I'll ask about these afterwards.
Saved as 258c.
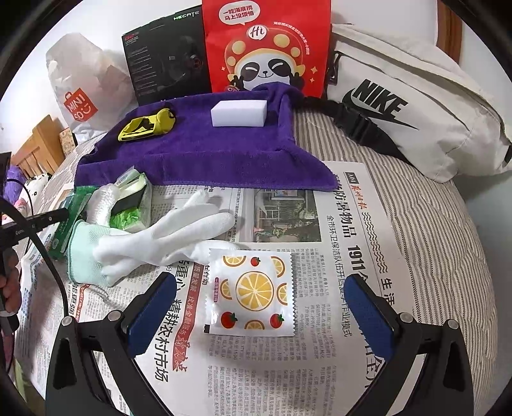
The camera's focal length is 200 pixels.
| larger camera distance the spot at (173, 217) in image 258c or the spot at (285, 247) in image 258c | The spot at (285, 247) in image 258c |
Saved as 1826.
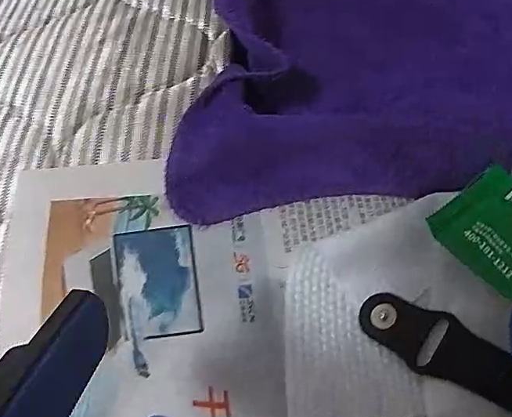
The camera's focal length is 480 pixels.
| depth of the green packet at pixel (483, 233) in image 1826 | 7.1 inches |
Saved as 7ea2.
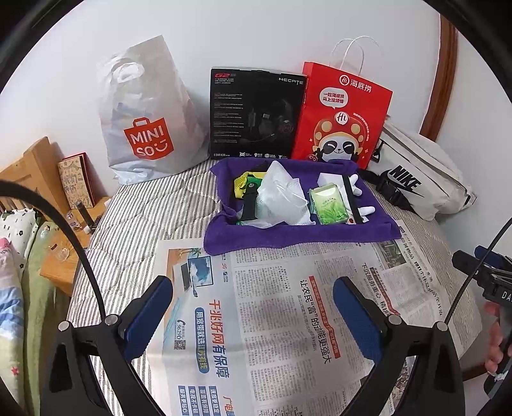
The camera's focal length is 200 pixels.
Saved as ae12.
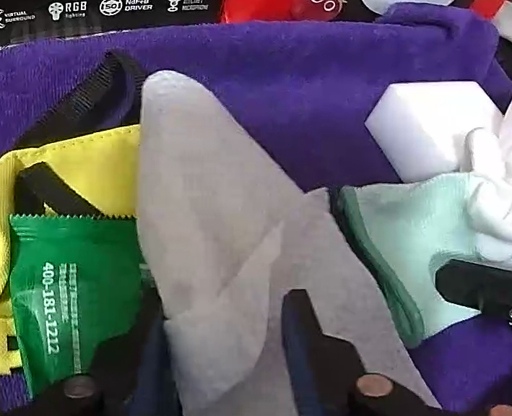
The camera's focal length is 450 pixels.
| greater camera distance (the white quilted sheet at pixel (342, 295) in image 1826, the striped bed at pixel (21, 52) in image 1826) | The striped bed |
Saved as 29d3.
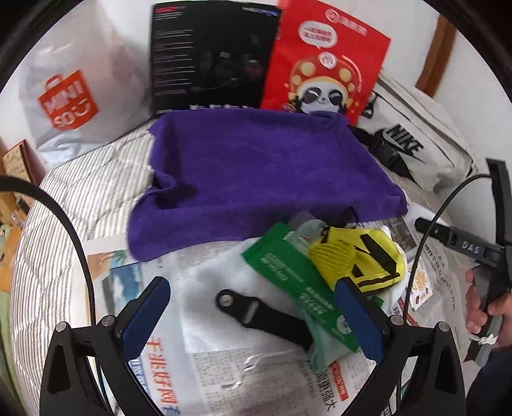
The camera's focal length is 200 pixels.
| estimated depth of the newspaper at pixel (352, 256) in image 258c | 6.0 inches |
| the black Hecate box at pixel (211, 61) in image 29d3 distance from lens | 9.5 inches |
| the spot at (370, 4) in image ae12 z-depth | 9.6 inches |
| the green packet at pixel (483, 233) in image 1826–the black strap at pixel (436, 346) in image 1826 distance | 2.0 inches |
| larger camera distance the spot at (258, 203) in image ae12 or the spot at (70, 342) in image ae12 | The spot at (258, 203) in image ae12 |
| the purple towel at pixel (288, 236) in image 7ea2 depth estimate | 12.0 inches |
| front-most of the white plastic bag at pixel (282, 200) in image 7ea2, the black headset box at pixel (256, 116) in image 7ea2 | The white plastic bag |
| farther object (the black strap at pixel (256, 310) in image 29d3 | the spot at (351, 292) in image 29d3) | The black strap at pixel (256, 310) in image 29d3 |
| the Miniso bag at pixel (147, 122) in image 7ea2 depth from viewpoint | 11.1 inches |
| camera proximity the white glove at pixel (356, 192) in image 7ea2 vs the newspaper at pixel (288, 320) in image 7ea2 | The newspaper |
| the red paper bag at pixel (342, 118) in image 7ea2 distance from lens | 15.6 inches |
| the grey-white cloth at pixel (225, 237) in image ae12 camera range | 4.8 inches |
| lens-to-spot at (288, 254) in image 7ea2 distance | 12.1 inches |
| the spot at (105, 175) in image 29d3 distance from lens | 8.5 inches |
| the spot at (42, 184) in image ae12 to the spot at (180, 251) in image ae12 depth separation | 0.9 inches |
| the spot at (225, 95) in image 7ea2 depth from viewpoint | 14.2 inches |
